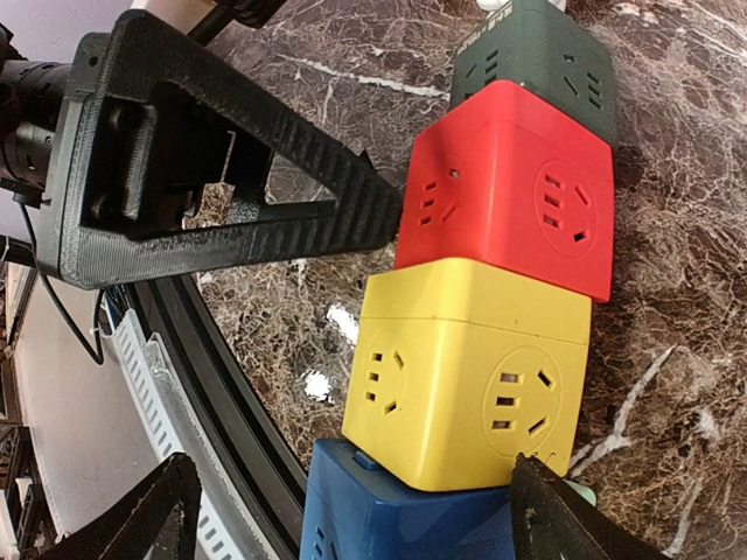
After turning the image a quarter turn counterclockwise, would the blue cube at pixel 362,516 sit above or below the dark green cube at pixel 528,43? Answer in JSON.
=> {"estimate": "below"}
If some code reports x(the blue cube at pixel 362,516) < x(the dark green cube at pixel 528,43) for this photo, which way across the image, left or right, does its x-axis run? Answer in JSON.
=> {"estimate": "right"}
